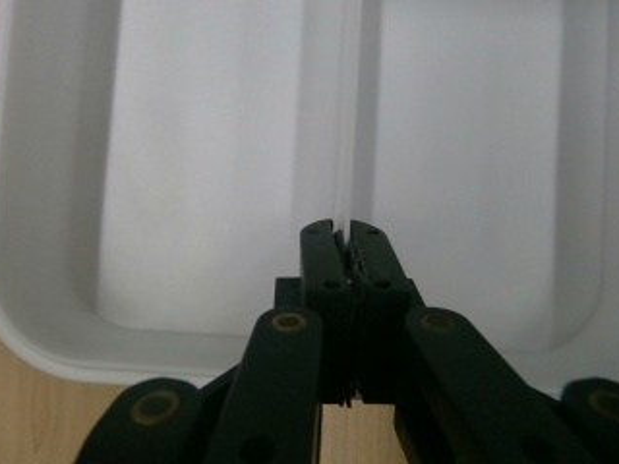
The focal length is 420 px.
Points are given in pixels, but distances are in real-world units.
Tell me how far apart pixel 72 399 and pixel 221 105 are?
0.207 m

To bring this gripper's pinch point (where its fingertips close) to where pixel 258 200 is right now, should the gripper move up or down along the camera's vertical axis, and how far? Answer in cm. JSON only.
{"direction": "up", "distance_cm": 2.2}

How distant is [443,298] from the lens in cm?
18.5

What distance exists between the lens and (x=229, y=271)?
18.5cm

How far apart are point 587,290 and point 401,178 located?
9.4 centimetres

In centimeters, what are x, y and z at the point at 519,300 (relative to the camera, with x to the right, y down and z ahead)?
(9.2, 3.0, 18.6)

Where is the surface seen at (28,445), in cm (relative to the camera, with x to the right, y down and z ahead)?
(-17.9, 13.6, 25.9)

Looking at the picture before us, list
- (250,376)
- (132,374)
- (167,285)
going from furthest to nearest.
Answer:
1. (167,285)
2. (132,374)
3. (250,376)

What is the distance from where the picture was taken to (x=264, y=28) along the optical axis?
7.56 inches

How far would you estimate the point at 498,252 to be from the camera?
0.614 feet

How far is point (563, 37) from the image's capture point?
192 millimetres

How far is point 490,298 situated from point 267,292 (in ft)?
0.319

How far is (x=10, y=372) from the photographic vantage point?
261mm

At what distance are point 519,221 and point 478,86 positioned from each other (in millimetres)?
64

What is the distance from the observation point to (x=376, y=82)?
190mm

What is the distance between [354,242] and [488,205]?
0.358 feet

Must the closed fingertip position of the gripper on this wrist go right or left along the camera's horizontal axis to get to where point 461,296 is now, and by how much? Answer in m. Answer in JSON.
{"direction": "right", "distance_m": 0.060}

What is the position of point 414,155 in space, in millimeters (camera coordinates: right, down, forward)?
(47, -34, 189)

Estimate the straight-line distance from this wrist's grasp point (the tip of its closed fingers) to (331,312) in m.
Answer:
0.033

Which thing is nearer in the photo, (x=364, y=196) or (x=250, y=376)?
(x=250, y=376)

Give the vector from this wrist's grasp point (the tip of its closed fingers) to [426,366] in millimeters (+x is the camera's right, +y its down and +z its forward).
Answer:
(12, 13, -49)

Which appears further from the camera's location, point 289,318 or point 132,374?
point 132,374

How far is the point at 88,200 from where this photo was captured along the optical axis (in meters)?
0.182

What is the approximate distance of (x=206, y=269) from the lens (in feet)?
0.607

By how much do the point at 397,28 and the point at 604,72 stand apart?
0.094 meters

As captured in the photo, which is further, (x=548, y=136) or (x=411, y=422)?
(x=548, y=136)

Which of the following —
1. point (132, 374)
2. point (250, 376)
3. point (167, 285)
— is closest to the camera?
point (250, 376)
